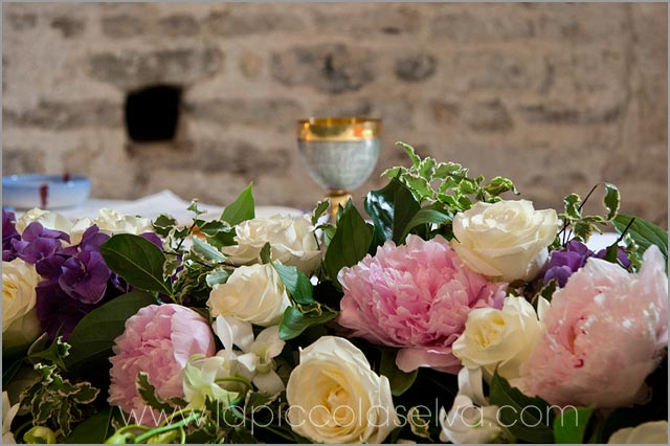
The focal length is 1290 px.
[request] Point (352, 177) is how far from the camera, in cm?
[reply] About 165.4cm.
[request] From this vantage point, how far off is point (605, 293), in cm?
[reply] Approximately 78.8cm.
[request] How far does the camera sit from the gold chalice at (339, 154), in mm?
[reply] Roughly 1636mm from the viewpoint.
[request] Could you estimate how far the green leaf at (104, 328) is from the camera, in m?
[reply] Roughly 0.904m.
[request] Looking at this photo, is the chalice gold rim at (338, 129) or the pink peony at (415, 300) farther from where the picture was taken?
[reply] The chalice gold rim.
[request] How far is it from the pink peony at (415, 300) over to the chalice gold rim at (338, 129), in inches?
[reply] That's roughly 31.8in.
